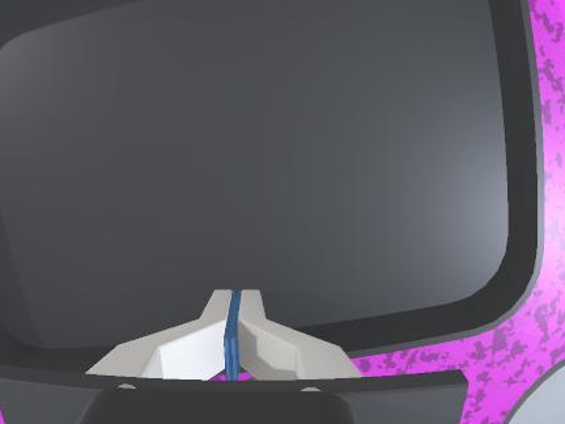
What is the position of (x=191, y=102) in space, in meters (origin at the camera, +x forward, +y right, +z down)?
(0.136, -0.027, -0.033)

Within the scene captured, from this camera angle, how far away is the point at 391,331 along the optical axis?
14.1cm

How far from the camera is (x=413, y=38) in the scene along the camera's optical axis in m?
0.13

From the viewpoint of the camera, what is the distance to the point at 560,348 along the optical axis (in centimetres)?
16.2

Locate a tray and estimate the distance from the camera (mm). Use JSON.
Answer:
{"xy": [236, 138], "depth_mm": 139}

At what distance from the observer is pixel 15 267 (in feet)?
0.49

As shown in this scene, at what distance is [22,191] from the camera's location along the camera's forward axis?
0.14 meters

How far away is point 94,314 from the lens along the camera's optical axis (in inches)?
5.99

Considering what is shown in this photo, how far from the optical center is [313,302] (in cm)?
15.2

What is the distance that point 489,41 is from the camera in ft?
0.43

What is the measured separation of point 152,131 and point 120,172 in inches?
0.65

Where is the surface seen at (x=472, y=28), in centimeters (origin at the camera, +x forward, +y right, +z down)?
(13.1, 6.0, -5.8)
